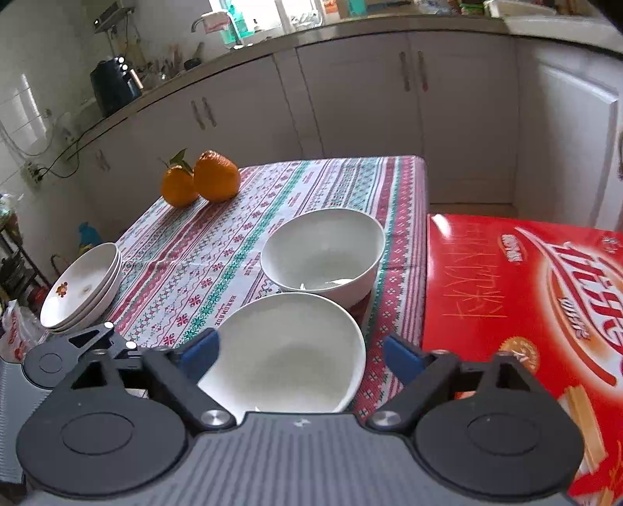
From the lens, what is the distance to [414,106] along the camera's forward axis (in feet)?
2.724

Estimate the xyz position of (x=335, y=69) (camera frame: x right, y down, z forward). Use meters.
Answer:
(0.115, -0.672, 0.815)

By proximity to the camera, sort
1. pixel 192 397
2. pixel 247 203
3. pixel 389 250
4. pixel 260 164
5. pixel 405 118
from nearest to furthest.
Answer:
1. pixel 192 397
2. pixel 389 250
3. pixel 247 203
4. pixel 405 118
5. pixel 260 164

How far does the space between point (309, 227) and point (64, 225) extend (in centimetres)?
192.4

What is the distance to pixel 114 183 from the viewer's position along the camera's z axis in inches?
57.68

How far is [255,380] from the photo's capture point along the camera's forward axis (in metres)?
0.185

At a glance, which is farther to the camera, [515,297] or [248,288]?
[248,288]

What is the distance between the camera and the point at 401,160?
0.456 m

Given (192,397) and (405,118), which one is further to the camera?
(405,118)

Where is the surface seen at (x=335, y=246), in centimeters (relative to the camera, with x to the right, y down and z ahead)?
(3.5, -2.1, 29.2)

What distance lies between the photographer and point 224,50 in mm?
1223

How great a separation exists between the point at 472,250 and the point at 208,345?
0.283m

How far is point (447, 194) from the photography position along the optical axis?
101.8cm

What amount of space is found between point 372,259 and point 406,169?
0.252 metres

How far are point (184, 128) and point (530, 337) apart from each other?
1357 millimetres

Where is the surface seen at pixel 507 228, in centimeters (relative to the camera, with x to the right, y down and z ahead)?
(24.9, -4.7, 28.5)

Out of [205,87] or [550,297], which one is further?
[205,87]

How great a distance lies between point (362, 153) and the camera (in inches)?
40.07

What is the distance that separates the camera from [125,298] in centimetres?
36.4

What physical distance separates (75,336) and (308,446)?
193 millimetres

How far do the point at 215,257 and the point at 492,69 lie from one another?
1.001m

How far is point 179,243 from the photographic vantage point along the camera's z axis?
43.0 cm

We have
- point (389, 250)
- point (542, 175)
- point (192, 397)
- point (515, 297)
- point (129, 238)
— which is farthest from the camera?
point (542, 175)
